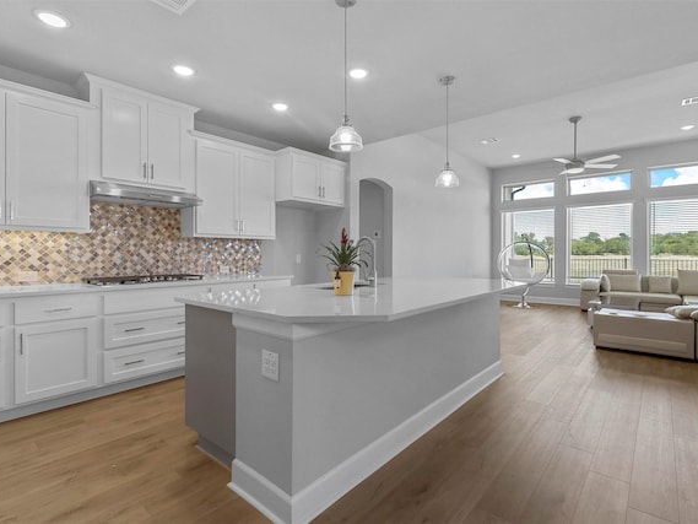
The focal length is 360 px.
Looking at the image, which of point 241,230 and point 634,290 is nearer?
point 241,230

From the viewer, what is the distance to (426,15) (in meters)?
2.29

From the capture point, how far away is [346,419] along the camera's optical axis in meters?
1.83

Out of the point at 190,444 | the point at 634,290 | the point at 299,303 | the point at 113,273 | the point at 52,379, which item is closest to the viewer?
the point at 299,303

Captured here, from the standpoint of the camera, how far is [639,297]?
615 cm

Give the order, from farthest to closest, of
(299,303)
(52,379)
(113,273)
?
(113,273) → (52,379) → (299,303)

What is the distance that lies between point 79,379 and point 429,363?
2660mm

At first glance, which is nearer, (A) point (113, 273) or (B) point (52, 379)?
(B) point (52, 379)

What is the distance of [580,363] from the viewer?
3.79 metres

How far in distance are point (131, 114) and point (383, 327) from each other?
2915 millimetres

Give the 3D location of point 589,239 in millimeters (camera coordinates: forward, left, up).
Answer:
(7894, -5265, 483)

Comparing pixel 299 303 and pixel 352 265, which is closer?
pixel 299 303

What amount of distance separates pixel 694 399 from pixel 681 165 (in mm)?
5963

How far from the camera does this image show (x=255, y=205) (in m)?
4.26

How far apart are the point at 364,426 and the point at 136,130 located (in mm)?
3118

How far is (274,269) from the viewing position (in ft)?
15.9

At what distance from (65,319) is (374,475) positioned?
251 cm

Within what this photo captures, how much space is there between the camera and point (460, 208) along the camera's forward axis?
25.1ft

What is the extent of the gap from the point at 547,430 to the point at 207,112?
415 cm

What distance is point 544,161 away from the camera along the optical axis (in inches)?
320

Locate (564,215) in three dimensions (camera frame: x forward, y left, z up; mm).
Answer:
(8104, -4849, 1046)

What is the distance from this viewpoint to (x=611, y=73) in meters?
3.03

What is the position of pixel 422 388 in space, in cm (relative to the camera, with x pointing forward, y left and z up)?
(240, -49, -83)
